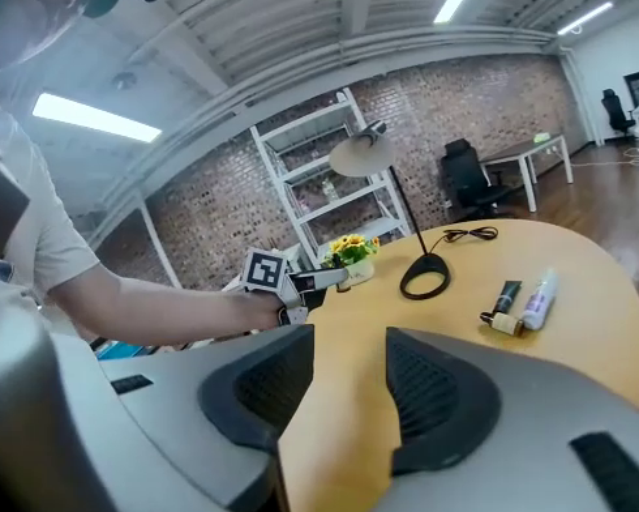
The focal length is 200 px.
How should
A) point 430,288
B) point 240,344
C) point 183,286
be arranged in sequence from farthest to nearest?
1. point 183,286
2. point 430,288
3. point 240,344

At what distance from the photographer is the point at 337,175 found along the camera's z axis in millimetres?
2288

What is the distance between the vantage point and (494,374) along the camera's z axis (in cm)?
4.7

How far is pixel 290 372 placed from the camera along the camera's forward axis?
0.322 ft

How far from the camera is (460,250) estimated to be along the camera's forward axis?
1.749ft

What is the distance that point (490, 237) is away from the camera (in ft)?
1.565

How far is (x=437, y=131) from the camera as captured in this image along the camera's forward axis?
199.5cm

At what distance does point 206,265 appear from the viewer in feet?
9.066

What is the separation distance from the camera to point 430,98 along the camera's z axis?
73.65 inches

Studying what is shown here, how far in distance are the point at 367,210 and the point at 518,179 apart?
8.596ft

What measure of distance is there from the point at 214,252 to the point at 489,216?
3750mm

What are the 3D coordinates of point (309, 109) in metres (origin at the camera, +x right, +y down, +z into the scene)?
(-0.184, -1.830, 2.084)

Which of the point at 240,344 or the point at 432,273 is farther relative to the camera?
the point at 432,273

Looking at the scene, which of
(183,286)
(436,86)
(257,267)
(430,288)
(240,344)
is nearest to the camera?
(240,344)

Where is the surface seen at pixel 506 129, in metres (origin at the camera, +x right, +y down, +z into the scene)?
(2.863, -1.908, 1.806)

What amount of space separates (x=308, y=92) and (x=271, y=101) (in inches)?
19.04

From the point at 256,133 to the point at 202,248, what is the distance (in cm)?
183.8

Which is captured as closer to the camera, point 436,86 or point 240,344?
point 240,344

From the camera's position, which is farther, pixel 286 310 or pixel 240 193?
pixel 240 193

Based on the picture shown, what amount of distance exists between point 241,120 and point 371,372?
2.877m

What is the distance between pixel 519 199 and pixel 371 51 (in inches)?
113.60

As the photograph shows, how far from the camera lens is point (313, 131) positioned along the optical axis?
1949mm

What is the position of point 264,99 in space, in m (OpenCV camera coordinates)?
(-0.791, -1.956, 2.059)
